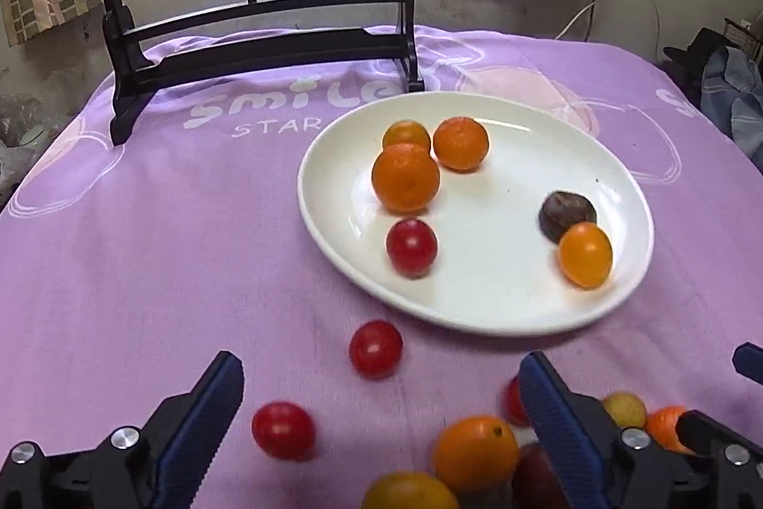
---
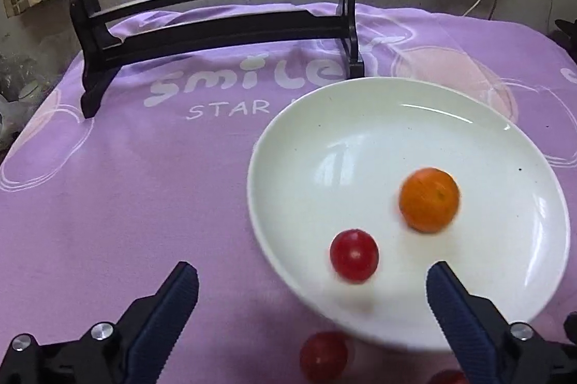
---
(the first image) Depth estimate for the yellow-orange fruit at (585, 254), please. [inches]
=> 8.5in
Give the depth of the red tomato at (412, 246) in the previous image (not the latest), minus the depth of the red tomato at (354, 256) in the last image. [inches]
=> 1.6in
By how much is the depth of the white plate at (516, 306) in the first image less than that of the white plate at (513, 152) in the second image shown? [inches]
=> 1.3in
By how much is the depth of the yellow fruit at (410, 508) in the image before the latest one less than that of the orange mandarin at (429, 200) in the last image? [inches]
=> 2.7in
